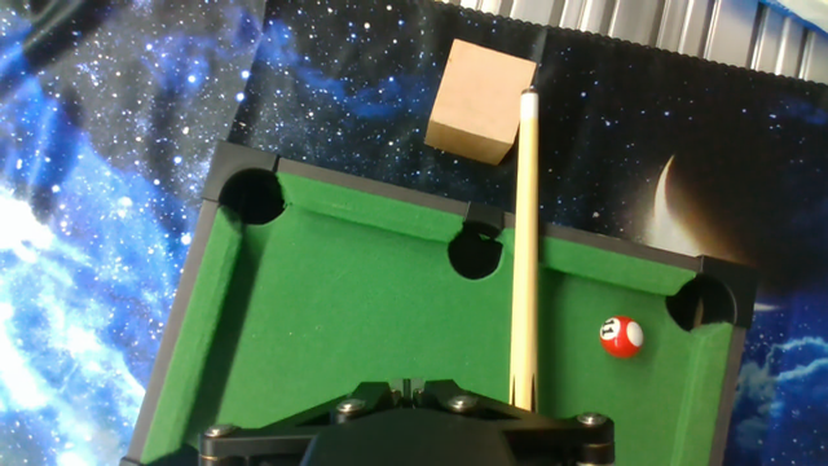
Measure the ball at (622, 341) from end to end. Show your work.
Real size: about 2.5 cm
Opposite edges: (622, 316), (622, 357)
Size in pixels = 357 - 316 = 41 px
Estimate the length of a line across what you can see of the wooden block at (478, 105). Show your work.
Real size: about 7.5 cm
Opposite edges: (464, 155), (495, 52)
Size in pixels = sqrt((495 - 464)^2 + (155 - 52)^2) = 108 px
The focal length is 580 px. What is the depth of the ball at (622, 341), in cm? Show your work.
Distance = focal length * real size / size in pixels = 580 * 2.5 / 41 = 35.4 cm
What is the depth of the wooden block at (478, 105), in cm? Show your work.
Distance = focal length * real size / size in pixels = 580 * 7.5 / 108 = 40.3 cm
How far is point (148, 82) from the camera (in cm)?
43.5
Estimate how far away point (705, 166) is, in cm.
44.5
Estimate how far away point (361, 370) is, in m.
0.363
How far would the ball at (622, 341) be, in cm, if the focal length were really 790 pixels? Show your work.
Distance = focal length * real size / size in pixels = 790 * 2.5 / 41 = 48.2 cm
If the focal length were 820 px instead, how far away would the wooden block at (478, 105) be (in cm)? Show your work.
Distance = focal length * real size / size in pixels = 820 * 7.5 / 108 = 56.9 cm
